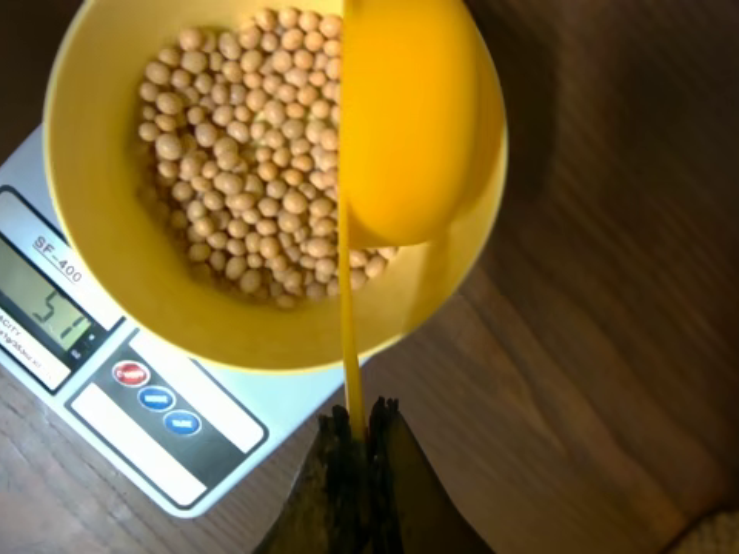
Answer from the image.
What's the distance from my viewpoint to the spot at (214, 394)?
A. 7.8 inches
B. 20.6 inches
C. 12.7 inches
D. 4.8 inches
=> A
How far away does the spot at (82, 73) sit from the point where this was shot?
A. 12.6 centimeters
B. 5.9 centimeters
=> A
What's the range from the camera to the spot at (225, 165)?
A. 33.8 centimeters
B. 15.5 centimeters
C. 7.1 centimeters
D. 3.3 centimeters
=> B
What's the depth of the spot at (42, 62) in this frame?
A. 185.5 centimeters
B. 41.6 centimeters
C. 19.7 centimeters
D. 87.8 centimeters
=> C
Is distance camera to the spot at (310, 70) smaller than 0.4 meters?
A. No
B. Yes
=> B
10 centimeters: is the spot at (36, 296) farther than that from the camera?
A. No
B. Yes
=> B
